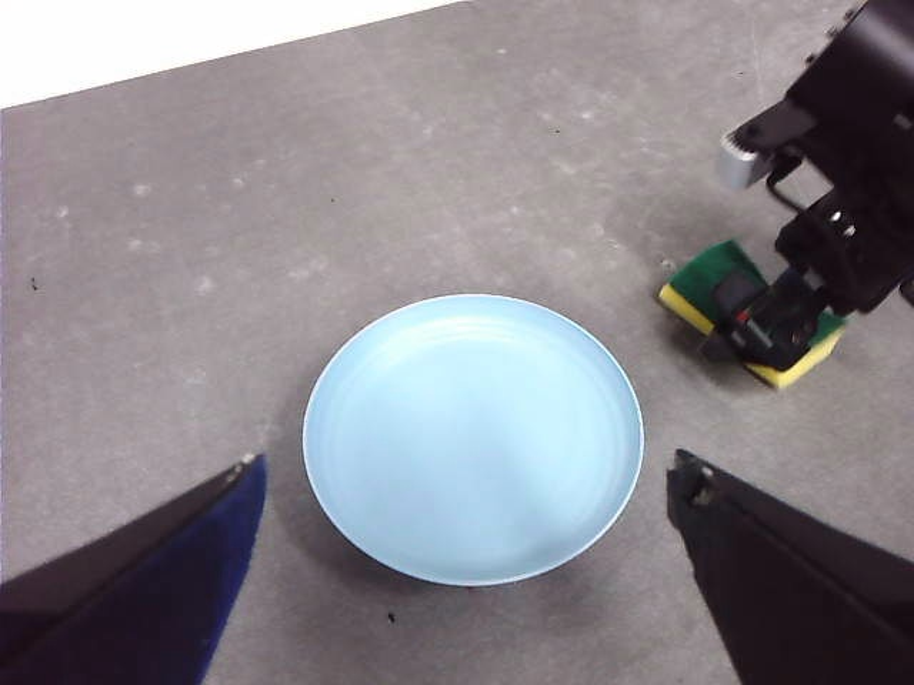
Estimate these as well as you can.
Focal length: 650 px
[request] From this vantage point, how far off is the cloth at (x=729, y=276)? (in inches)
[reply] around 15.9 in
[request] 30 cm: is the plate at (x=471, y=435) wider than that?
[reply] no
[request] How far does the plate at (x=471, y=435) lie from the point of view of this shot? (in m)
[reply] around 0.401 m
